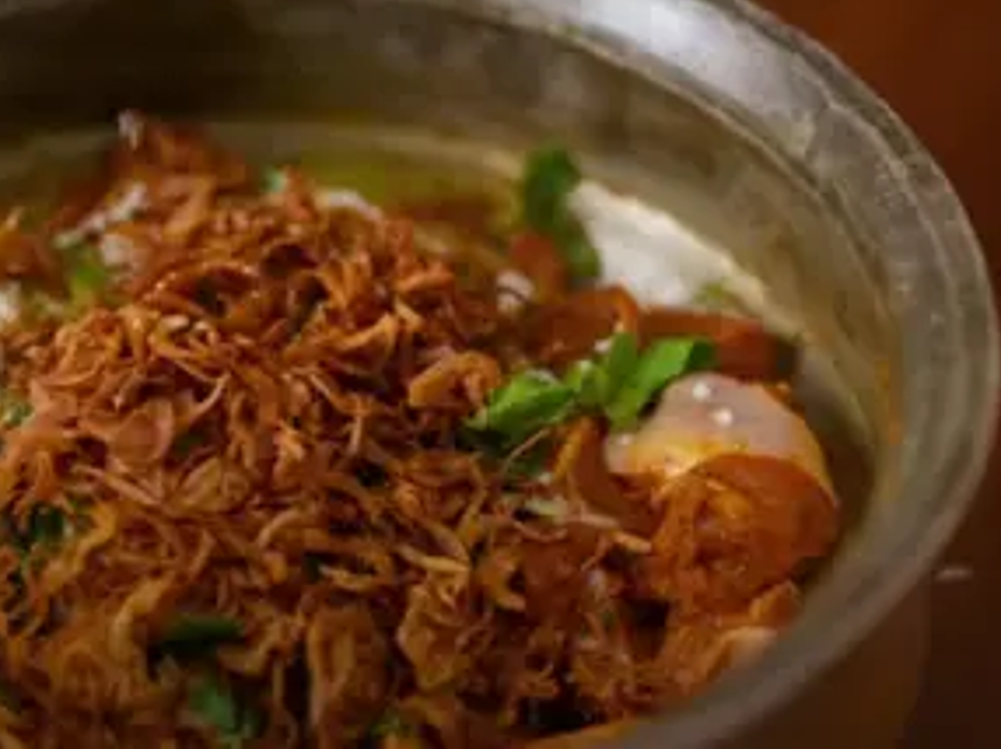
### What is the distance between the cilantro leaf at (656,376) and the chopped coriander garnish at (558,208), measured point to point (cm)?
4.7

